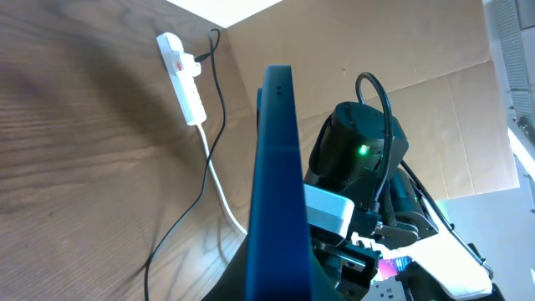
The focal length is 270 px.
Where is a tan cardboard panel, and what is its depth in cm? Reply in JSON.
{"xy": [435, 84], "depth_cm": 83.0}
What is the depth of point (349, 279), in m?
0.221
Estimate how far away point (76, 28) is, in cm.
40.3
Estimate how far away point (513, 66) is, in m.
2.561
